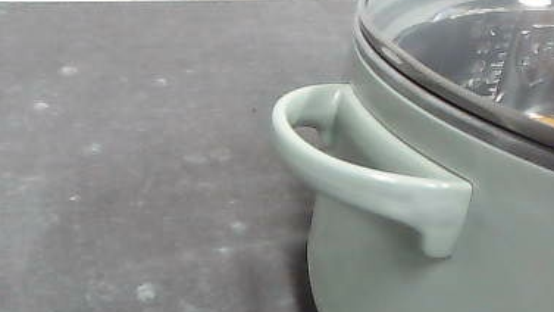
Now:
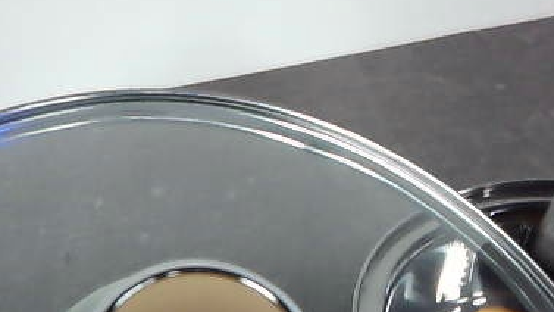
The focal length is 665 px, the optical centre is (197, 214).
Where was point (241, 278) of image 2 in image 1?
moved
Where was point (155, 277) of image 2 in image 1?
moved
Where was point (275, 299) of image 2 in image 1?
moved
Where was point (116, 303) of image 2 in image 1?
moved
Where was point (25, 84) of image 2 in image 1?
out of view
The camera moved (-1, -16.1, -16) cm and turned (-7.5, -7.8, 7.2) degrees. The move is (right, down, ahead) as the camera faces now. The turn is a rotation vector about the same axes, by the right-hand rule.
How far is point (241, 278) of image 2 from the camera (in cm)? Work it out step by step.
Same point in image 1: it moved, so can't triangulate
Estimated depth ≈ 11.5 cm
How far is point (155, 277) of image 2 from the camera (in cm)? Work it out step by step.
Same point in image 1: it moved, so can't triangulate
Estimated depth ≈ 11.6 cm
